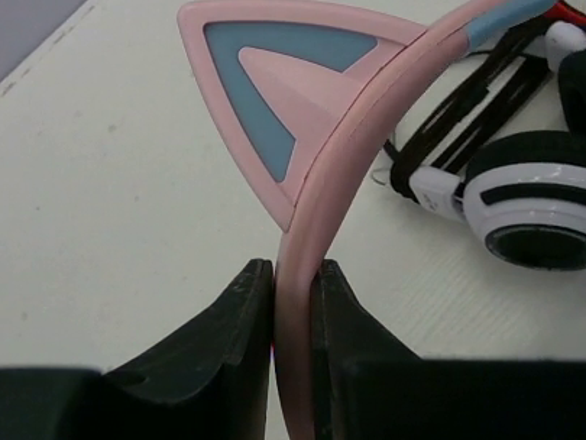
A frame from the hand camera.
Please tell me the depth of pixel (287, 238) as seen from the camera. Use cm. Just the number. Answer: 12.8
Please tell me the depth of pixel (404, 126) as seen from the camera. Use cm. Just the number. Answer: 42.8
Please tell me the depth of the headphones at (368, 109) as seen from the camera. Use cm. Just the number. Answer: 12.3
